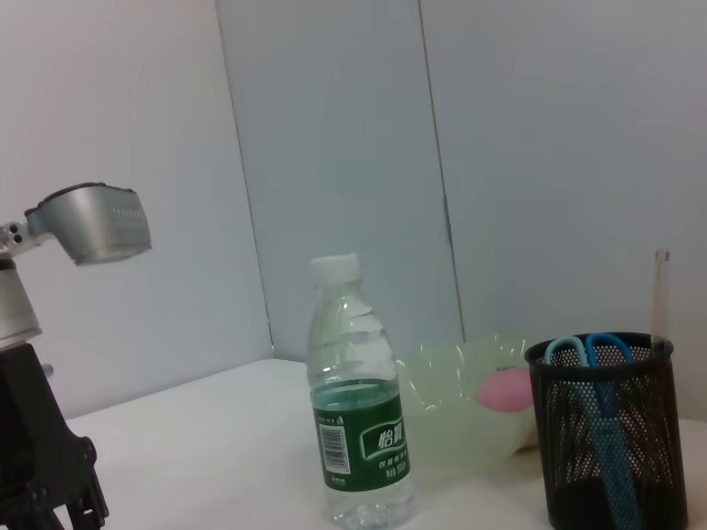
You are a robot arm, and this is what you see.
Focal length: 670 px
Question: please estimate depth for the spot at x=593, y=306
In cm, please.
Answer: 58.3 centimeters

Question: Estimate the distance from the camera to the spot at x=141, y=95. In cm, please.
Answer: 88.9 centimeters

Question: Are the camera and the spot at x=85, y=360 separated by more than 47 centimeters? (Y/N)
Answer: Y

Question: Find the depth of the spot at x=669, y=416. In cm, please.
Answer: 37.4 centimeters

